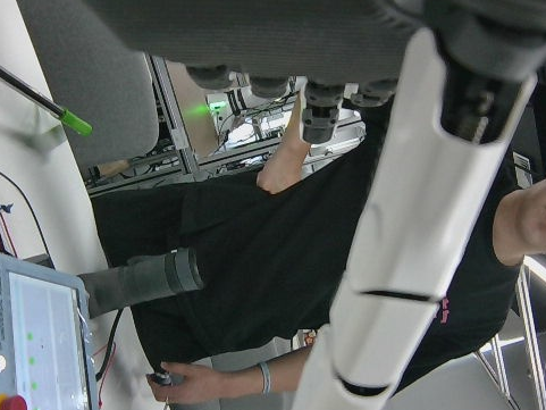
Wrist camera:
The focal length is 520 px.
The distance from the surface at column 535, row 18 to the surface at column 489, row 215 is 107.2 centimeters.
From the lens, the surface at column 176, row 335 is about 114.6 centimeters away.
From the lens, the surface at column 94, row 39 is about 121.5 centimeters away.
